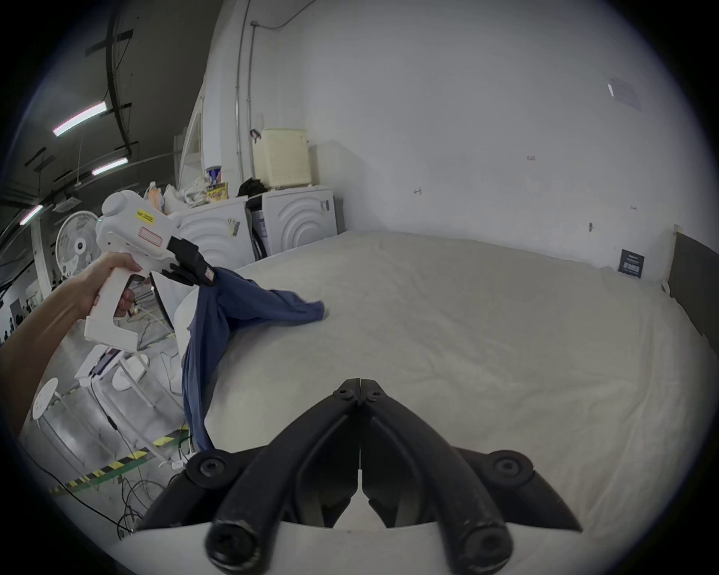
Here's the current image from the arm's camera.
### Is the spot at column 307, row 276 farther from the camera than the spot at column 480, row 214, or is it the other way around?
The spot at column 480, row 214.

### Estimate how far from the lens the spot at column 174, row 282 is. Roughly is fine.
Roughly 76cm.

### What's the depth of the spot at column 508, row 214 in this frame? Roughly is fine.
Roughly 86cm.

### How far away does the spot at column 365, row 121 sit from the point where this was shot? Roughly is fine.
Roughly 115cm.

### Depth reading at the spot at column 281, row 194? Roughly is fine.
Roughly 112cm.

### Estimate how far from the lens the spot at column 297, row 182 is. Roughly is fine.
Roughly 143cm.

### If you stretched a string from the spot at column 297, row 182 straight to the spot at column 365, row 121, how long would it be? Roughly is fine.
Roughly 67cm.

